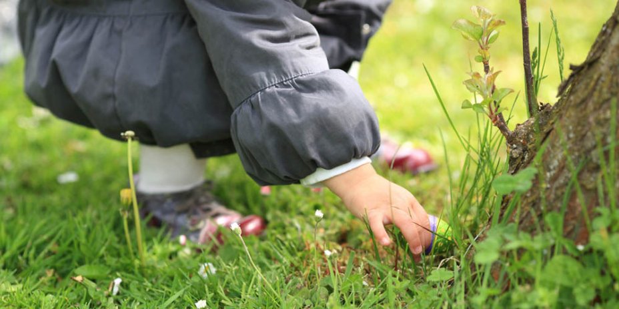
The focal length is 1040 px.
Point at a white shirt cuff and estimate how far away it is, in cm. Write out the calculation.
Location: (333, 172)
Endpoints: (301, 184), (369, 158)
Apparent span = sqrt((369 - 301)^2 + (184 - 158)^2) = 73 px
Actual span ≈ 6.1 cm
Distance = focal length * actual span / apparent span = 1040 * 6.1 / 73 = 86.9 cm
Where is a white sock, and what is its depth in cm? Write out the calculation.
Location: (169, 169)
Endpoints: (139, 170), (205, 166)
Apparent span = sqrt((205 - 139)^2 + (170 - 166)^2) = 66 px
Actual span ≈ 7.0 cm
Distance = focal length * actual span / apparent span = 1040 * 7.0 / 66 = 110.3 cm
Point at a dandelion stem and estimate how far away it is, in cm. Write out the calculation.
Location: (135, 202)
Endpoints: (128, 136), (143, 266)
Apparent span = sqrt((143 - 128)^2 + (266 - 136)^2) = 131 px
Actual span ≈ 11.5 cm
Distance = focal length * actual span / apparent span = 1040 * 11.5 / 131 = 91.3 cm
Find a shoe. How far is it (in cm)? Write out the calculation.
Location: (195, 215)
Endpoints: (138, 202), (265, 227)
Apparent span = sqrt((265 - 138)^2 + (227 - 202)^2) = 129 px
Actual span ≈ 13.4 cm
Distance = focal length * actual span / apparent span = 1040 * 13.4 / 129 = 108.0 cm
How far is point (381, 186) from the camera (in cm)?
86.5
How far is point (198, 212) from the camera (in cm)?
108.6
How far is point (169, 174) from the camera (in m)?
1.106
